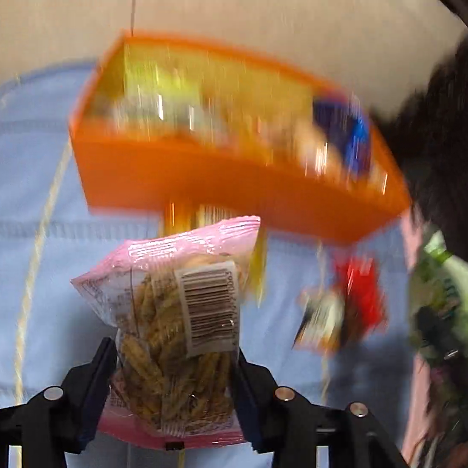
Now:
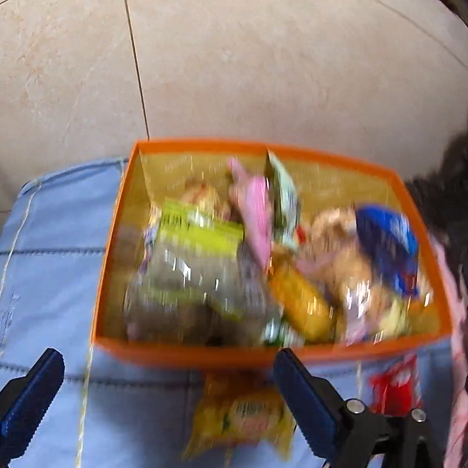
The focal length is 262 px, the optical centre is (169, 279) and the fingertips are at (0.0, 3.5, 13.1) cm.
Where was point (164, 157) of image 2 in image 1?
[144, 49]
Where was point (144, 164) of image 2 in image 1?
[126, 51]
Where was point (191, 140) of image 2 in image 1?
[170, 37]
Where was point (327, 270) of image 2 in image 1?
[286, 144]
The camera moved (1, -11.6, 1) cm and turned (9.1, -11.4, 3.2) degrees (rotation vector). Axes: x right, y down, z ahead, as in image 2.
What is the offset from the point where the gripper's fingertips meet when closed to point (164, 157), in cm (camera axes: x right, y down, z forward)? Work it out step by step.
Same point in image 1: (144, 49)
Lens distortion: too large to triangulate
Depth ≈ 26.6 cm
Right of the camera ≈ -0.5 cm
Down from the camera ≈ -13.5 cm
From the fingertips = (right, down, depth) − fingertips = (-0.5, -13.5, 26.6) − (0.0, 3.5, 13.1) = (-0.5, -17.0, 13.5) cm
Between the fingers? no
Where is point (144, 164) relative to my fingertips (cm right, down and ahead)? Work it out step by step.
Same point in image 1: (126, 51)
Lens distortion: too large to triangulate
Depth ≈ 27.5 cm
Right of the camera ≈ -2.8 cm
Down from the camera ≈ -13.1 cm
From the fingertips = (right, down, depth) − fingertips = (-2.8, -13.1, 27.5) − (0.0, 3.5, 13.1) = (-2.8, -16.6, 14.4) cm
Between the fingers? no
